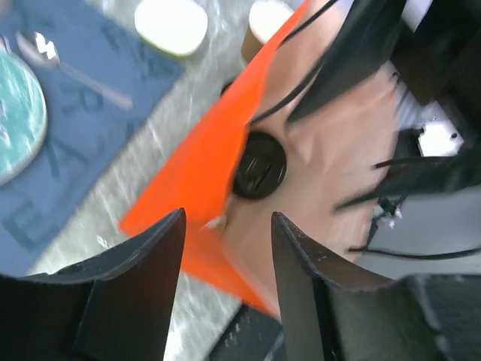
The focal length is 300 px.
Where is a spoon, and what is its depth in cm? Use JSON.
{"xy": [39, 49], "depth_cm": 41.2}
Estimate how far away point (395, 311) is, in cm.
3.8
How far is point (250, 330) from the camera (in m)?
0.41
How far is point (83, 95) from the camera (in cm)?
42.5
